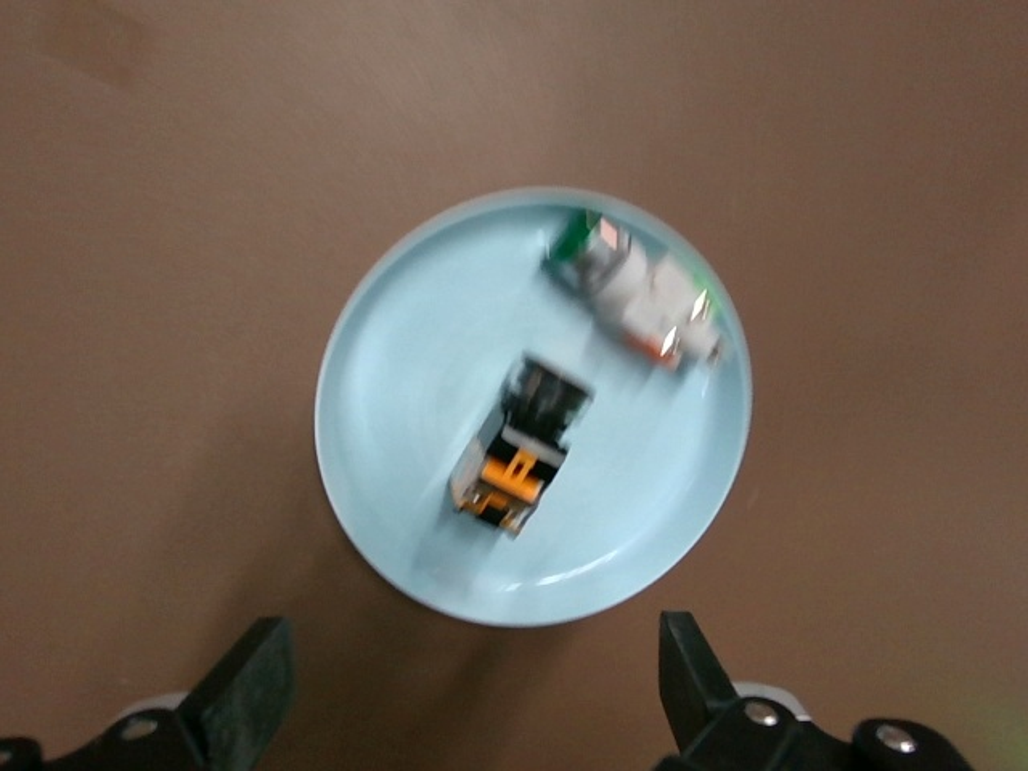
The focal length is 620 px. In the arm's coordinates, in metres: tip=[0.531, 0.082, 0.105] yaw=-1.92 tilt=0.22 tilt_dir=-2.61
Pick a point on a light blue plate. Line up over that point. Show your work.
Light blue plate: pixel (429, 333)
Going straight down, the gripper lands at: (454, 499)
Offset right in the picture ≈ -0.005 m
Offset up in the picture ≈ 0.064 m
Picture right, in the arm's axes = (cos(yaw), sin(yaw)) = (cos(-1.92), sin(-1.92)) = (-0.342, -0.940)
Picture up, in the arm's axes = (-sin(yaw), cos(yaw)) = (0.940, -0.342)
Move = offset right * picture right + offset up * picture up = -0.005 * (-0.342, -0.940) + 0.064 * (0.940, -0.342) = (0.062, -0.017) m
Goal = tip + move = (0.531, 0.082) + (0.062, -0.017) = (0.593, 0.065) m
Distance to move = sqrt(0.062^2 + (-0.017)^2) = 0.064 m
Lined up before moving (within 0.02 m)? 0.064 >= 0.02, so no
